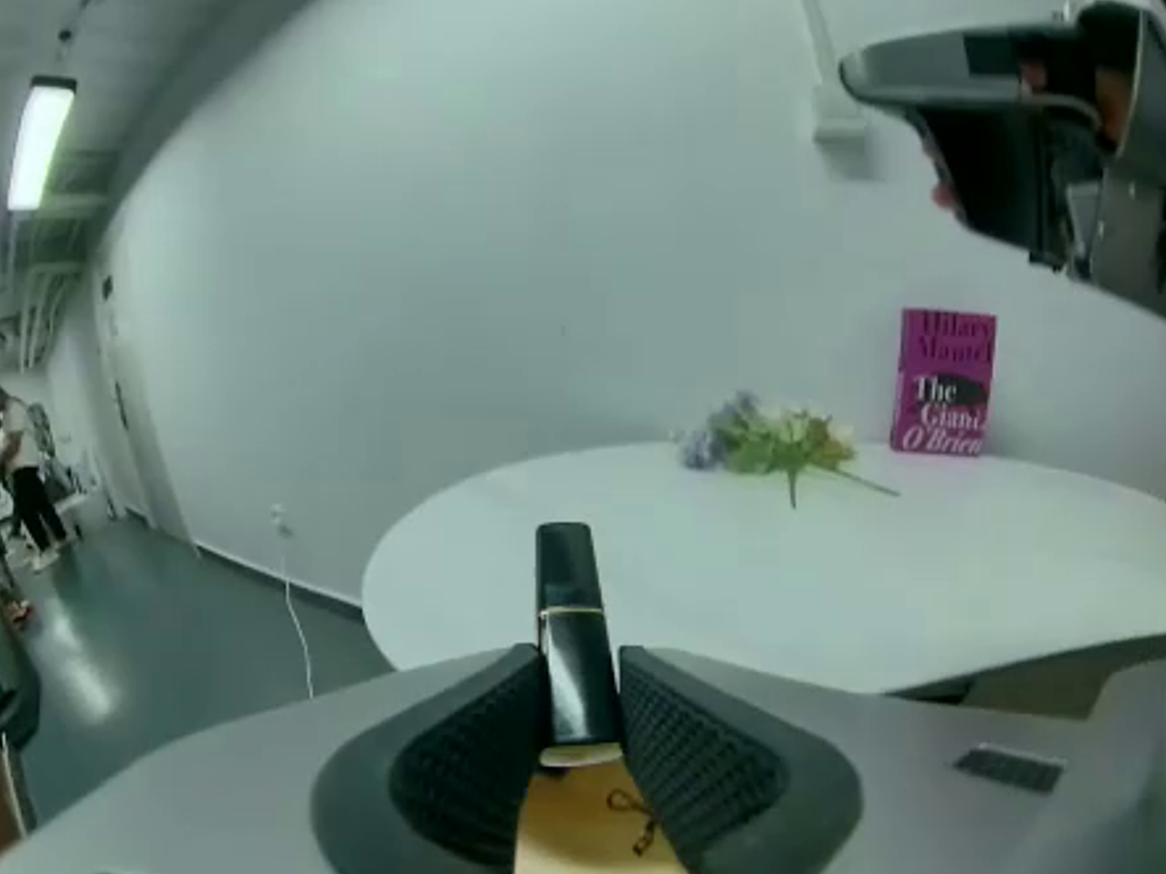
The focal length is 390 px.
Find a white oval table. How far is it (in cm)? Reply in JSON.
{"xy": [781, 565], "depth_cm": 32.4}
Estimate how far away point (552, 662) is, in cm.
10.8
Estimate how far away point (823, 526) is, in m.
0.377
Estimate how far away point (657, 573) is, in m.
0.337
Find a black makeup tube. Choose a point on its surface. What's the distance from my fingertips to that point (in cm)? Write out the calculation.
Where the fingertips would meet: at (594, 639), depth ≈ 11.0 cm
Black makeup tube: at (571, 644), depth ≈ 11.1 cm
Forward = object depth - fingertip depth = 11.1 - 11.0 = 0.1 cm
Right of the fingertips ≈ -0.7 cm
Down from the fingertips ≈ 0.2 cm
Straight-line distance = √(forward² + right² + down²) = √(0.1² + (-0.7)² + 0.2²) = 0.7 cm
